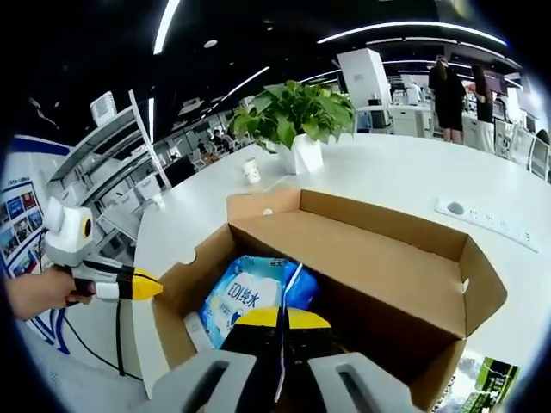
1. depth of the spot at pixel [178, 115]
4369 mm
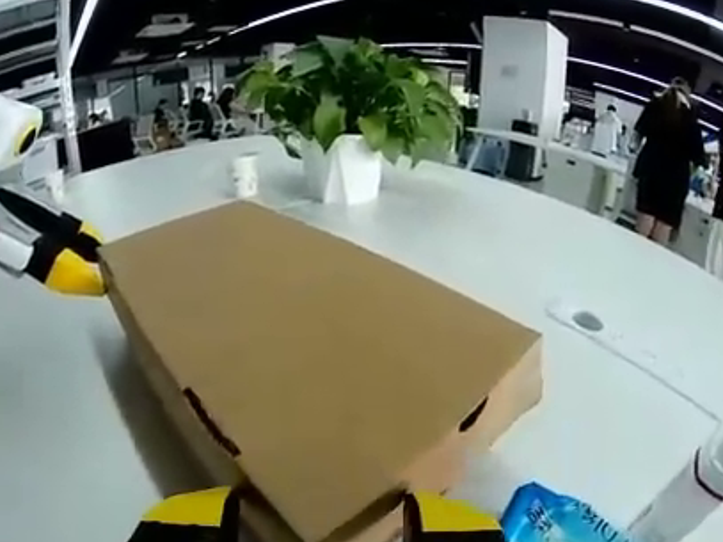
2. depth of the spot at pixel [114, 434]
199 mm
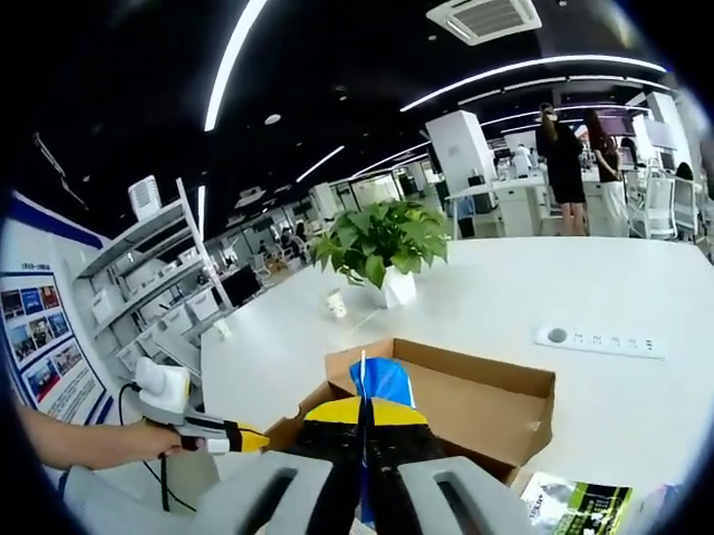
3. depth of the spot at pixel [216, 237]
5139 mm
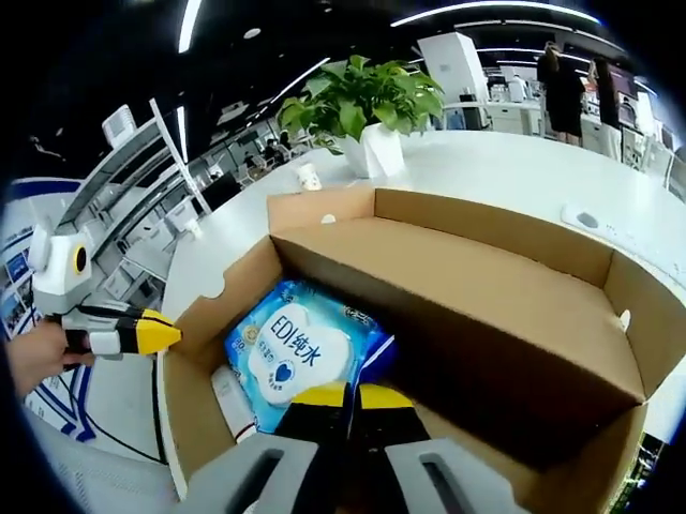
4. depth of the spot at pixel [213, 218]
1002 mm
